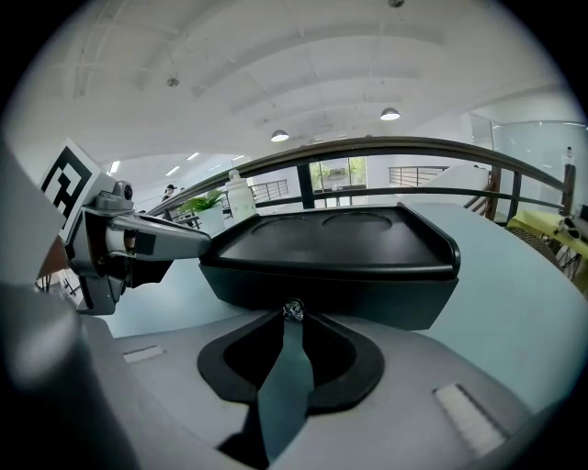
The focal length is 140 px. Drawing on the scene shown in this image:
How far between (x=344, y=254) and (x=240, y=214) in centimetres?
37.7

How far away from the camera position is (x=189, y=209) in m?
0.454

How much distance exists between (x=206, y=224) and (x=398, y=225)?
24.89 inches

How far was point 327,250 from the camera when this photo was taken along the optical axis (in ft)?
0.395

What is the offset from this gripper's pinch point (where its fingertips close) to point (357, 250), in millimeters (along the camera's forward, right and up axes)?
(5, 61, 42)

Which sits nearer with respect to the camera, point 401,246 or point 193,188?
point 401,246

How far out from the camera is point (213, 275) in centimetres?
14.2

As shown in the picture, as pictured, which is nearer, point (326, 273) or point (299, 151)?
point (326, 273)

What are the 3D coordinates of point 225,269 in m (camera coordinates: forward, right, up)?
(0.136, -0.072, -0.034)

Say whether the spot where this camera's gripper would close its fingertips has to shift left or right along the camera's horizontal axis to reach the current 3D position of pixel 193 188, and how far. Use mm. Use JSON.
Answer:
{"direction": "left", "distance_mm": 753}

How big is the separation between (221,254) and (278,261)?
76 millimetres

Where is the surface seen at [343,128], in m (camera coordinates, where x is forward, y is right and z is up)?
(4.908, 2.103, 4.668)

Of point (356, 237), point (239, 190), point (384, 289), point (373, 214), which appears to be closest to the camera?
point (384, 289)

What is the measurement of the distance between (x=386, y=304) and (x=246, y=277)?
125mm

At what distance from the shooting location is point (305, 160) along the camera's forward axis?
1.973 ft

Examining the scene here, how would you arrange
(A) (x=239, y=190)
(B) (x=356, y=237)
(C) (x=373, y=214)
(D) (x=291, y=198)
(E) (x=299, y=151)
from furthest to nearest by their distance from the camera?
(D) (x=291, y=198)
(E) (x=299, y=151)
(A) (x=239, y=190)
(C) (x=373, y=214)
(B) (x=356, y=237)

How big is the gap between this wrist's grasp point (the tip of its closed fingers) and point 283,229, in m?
0.103

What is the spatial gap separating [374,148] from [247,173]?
2.126 ft

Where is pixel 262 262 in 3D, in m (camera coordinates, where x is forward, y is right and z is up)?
(0.126, -0.030, -0.024)

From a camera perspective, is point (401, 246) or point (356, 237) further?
point (356, 237)

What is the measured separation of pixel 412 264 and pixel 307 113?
5.909 meters

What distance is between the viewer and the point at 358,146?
50.0 centimetres

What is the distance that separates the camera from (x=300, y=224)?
0.196 m

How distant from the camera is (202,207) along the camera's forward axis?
19.24 inches

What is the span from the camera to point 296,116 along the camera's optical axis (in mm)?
4034

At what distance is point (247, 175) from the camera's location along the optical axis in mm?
730

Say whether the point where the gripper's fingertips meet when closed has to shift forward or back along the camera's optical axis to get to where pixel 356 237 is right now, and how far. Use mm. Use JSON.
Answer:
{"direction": "forward", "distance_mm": 26}
